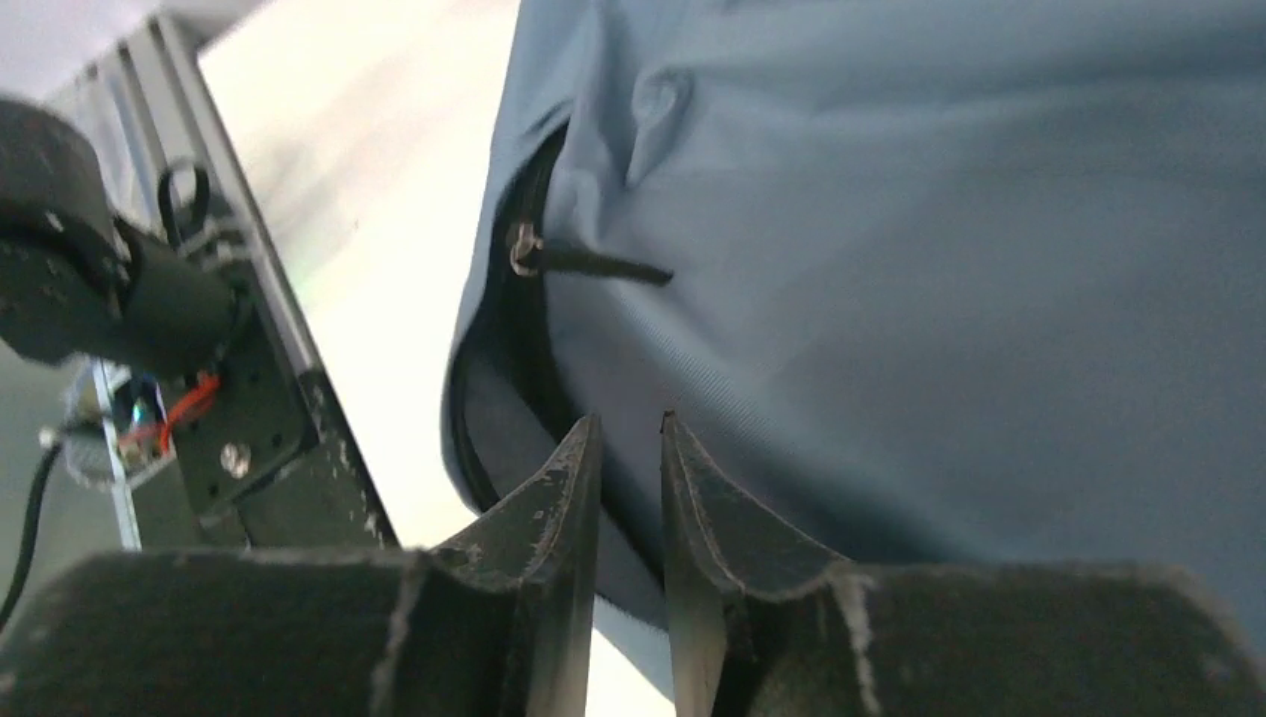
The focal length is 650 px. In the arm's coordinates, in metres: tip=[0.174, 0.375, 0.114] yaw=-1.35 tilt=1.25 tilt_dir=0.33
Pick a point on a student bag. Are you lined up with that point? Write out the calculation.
Student bag: at (926, 299)
Going straight down, the gripper lands at: (688, 471)
Offset right in the image ≈ 0.074 m
Offset up in the image ≈ 0.046 m
Image right, in the arm's axes = (cos(yaw), sin(yaw)) = (cos(-1.35), sin(-1.35)) = (0.219, -0.976)
Image up, in the arm's axes = (-sin(yaw), cos(yaw)) = (0.976, 0.219)
Move = offset right · image right + offset up · image up = 0.074 · (0.219, -0.976) + 0.046 · (0.976, 0.219) = (0.061, -0.062) m
Target = tip + move = (0.174, 0.375) + (0.061, -0.062) = (0.235, 0.313) m
Length of the move = √(0.061² + (-0.062)²) = 0.087 m
Lined up (within 0.02 m)? 0.087 ≥ 0.02, so no
